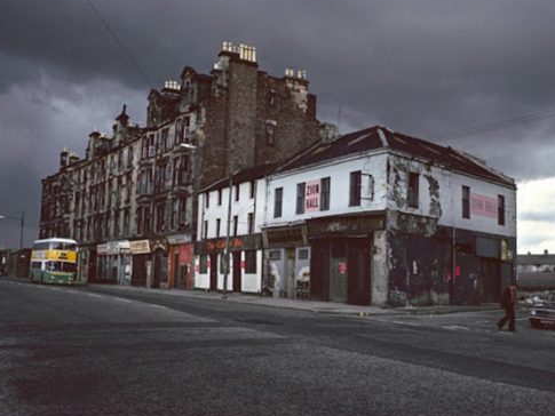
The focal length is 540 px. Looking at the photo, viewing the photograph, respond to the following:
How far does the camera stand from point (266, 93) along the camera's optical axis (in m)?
47.2

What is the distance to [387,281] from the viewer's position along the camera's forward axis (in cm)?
2691

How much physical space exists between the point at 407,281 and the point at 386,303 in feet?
6.83

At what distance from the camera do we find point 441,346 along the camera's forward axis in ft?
40.2

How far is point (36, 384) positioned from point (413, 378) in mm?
5254

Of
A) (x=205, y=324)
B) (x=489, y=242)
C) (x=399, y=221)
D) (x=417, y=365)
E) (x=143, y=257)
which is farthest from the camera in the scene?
(x=143, y=257)

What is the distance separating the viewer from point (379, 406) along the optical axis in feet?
20.5

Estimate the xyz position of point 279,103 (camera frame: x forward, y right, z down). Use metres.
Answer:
(47.97, 0.22, -9.23)

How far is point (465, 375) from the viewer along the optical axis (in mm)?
8516

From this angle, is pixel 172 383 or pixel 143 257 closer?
pixel 172 383

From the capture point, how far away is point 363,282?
2840 centimetres

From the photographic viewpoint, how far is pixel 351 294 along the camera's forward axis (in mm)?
28979

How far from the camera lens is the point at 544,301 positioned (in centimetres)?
2045

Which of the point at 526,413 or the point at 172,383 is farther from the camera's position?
the point at 172,383

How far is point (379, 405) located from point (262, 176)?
31.4 meters

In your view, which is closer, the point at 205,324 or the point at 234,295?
the point at 205,324

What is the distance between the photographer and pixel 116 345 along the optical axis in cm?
1062

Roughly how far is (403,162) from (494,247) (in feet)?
33.5

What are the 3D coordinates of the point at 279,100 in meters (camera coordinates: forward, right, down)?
(47.97, 0.22, -9.54)

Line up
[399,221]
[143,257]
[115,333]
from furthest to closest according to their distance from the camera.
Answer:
[143,257], [399,221], [115,333]

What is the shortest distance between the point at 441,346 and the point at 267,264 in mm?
24214

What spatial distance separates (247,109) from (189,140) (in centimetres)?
558

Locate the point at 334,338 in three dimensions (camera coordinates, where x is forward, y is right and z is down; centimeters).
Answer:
(1283, 136, 311)
